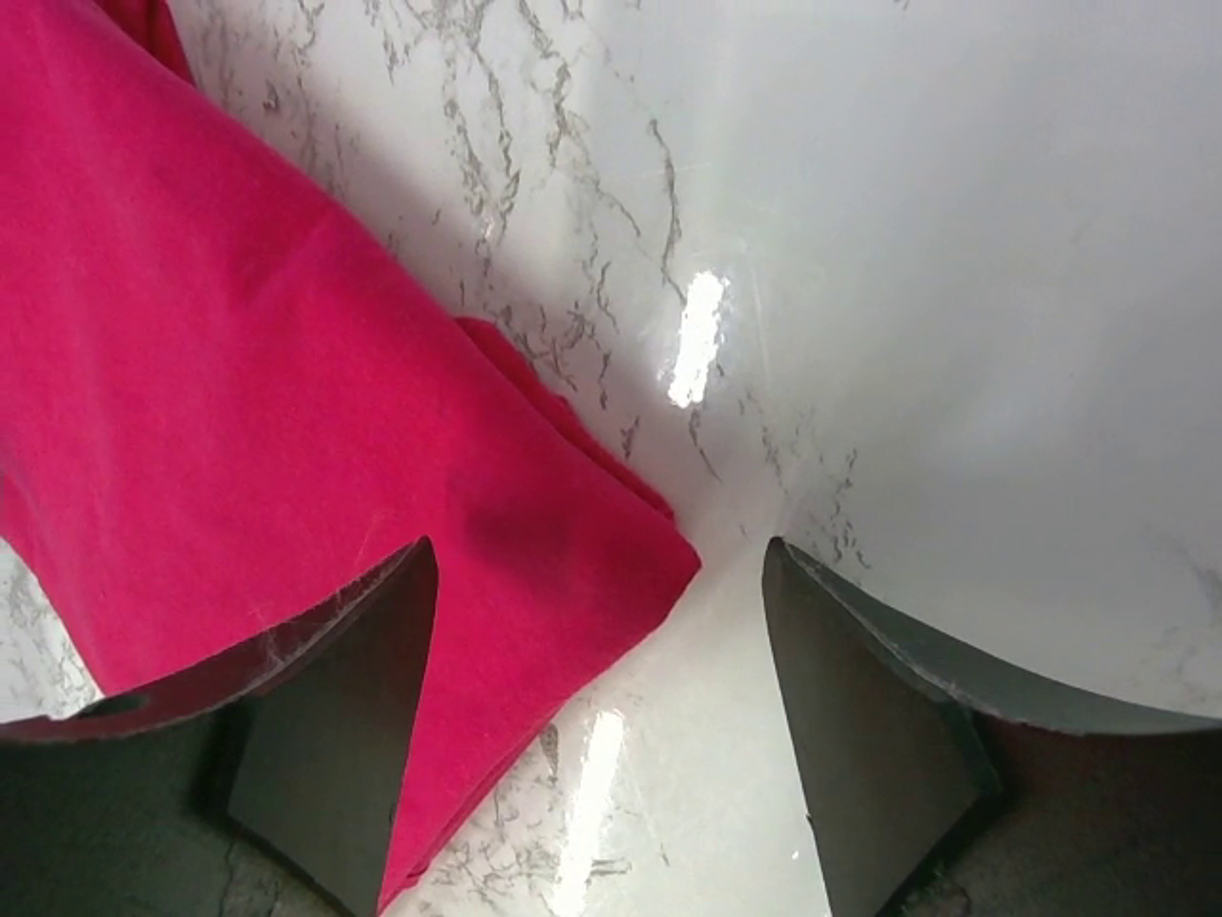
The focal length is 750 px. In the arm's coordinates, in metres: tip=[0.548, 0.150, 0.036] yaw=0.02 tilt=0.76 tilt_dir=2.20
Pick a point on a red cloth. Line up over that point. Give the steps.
Red cloth: at (243, 411)
Where the gripper would land: (610, 555)
Error right in the image ≈ -0.101 m
Error up in the image ≈ 0.023 m
Image right, in the arm's axes = (cos(yaw), sin(yaw)) = (cos(0.02), sin(0.02)) = (1.000, 0.020)
Image up, in the arm's axes = (-sin(yaw), cos(yaw)) = (-0.020, 1.000)
Move = error right × image right + error up × image up = -0.101 × (1.000, 0.020) + 0.023 × (-0.020, 1.000) = (-0.101, 0.021) m
New position = tip + move = (0.548, 0.150) + (-0.101, 0.021) = (0.447, 0.171) m
Distance to move = √((-0.101)² + 0.021²) = 0.103 m
Lined up already (within 0.02 m)? 0.103 ≥ 0.02, so no
